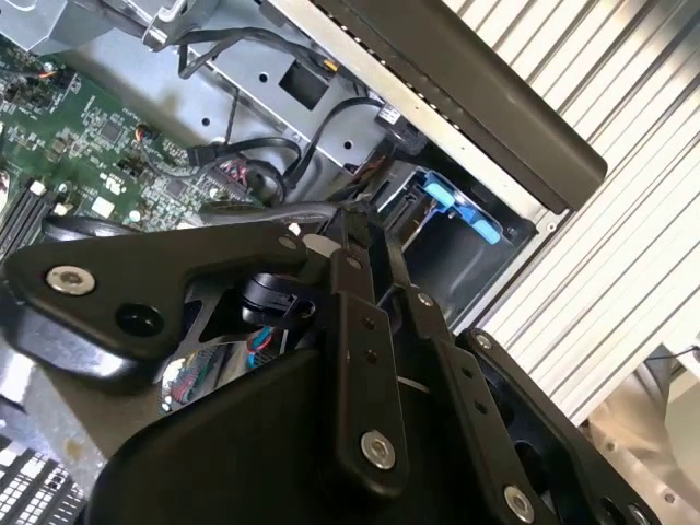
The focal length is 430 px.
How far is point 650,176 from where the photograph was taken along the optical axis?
1.274 feet

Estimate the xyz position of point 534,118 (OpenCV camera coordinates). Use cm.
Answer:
(8.5, -6.6, 19.7)

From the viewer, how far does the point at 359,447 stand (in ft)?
0.21

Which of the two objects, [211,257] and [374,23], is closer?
[211,257]

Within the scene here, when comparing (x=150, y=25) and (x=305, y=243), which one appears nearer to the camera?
(x=305, y=243)

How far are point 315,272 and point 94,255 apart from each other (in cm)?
5.2

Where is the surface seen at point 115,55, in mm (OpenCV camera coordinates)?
(-170, -151, 313)

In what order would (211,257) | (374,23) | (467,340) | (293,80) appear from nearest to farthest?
1. (211,257)
2. (467,340)
3. (374,23)
4. (293,80)

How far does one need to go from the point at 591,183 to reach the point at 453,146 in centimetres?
7.1

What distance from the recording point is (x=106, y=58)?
0.31 m

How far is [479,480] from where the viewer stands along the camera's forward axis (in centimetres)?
6.8

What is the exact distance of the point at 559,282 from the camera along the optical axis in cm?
41.1

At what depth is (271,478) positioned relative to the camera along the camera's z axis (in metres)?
0.06

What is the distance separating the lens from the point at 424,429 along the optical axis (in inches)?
3.23

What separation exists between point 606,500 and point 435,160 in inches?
6.80

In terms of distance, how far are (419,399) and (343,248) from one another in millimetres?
50

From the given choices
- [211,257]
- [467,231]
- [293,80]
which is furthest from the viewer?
[467,231]

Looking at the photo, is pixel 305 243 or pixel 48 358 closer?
pixel 48 358

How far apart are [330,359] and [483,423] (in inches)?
1.21

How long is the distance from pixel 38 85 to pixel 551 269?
0.45 meters

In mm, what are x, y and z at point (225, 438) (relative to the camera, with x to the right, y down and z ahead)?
(-18, 26, 62)

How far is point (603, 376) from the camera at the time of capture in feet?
1.48

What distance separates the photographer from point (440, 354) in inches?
3.76
